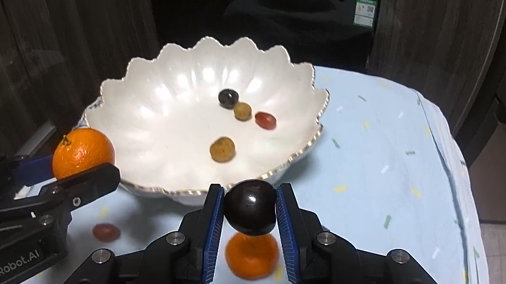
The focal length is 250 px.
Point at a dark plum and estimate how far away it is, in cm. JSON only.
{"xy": [250, 207], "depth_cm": 10.9}
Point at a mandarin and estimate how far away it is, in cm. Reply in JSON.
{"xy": [83, 153], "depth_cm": 12.5}
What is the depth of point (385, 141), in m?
0.291
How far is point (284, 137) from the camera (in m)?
0.290
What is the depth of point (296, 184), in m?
0.257
